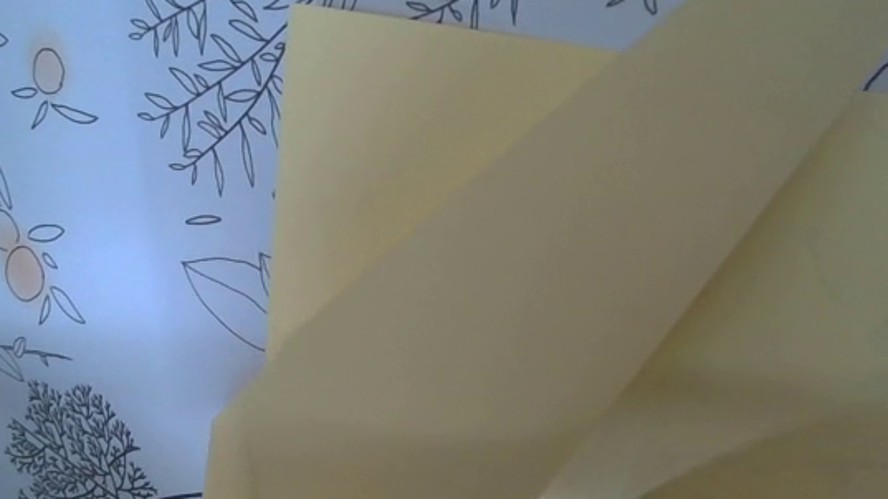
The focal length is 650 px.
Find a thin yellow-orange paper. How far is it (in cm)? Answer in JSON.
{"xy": [495, 268], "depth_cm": 8.1}
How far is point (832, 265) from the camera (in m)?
0.072
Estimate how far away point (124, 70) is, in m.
0.109
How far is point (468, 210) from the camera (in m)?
0.083
